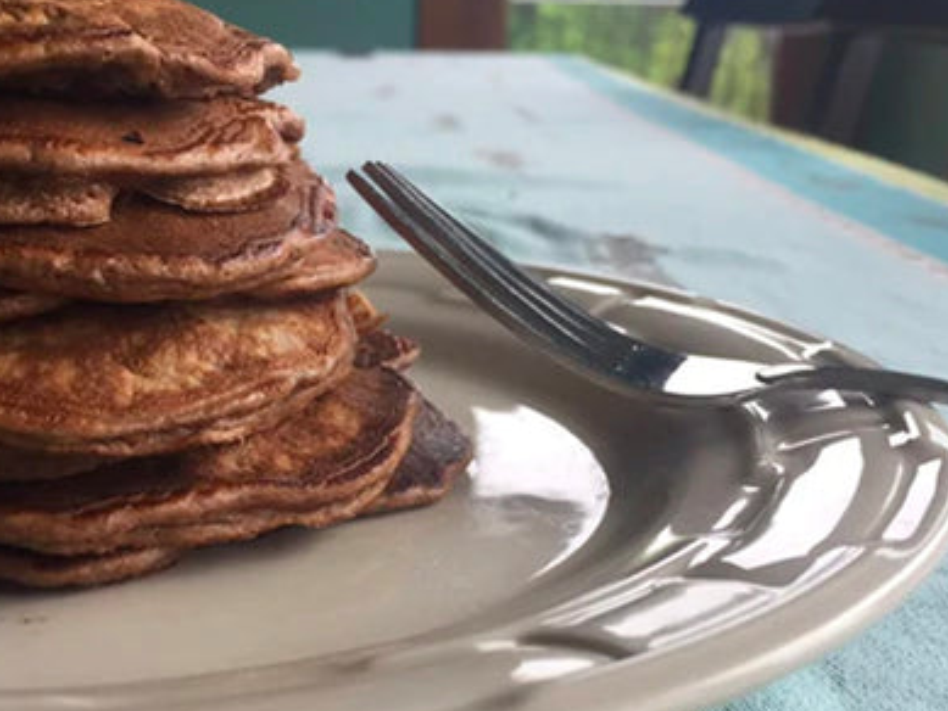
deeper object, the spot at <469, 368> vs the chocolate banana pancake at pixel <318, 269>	The spot at <469, 368>.
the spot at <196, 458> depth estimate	28.7 cm.
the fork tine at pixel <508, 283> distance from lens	35.6 cm.
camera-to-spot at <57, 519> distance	27.6 cm.
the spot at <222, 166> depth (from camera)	28.7 cm.
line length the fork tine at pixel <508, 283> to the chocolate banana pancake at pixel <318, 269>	5.9 cm.
